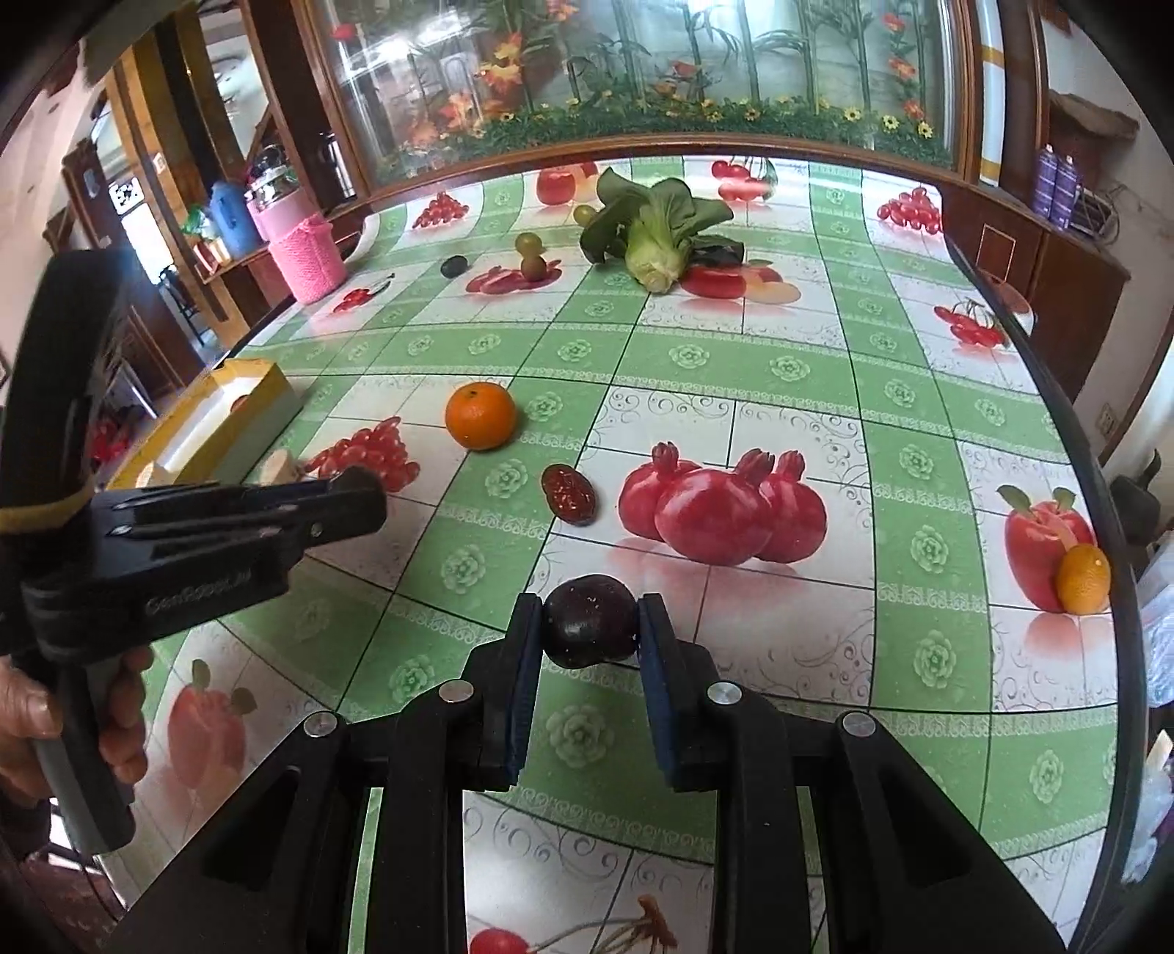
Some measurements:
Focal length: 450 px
Quick one: is the small orange @ <478, 415> closer to the lens than the dark round fruit @ <588, 614>, or farther?
farther
does moving the red date to the small dark fruit @ <454, 266> mean bringing it closer to the camera or farther from the camera?
farther
Based on the image, is the red date less than 3.2cm across?
yes
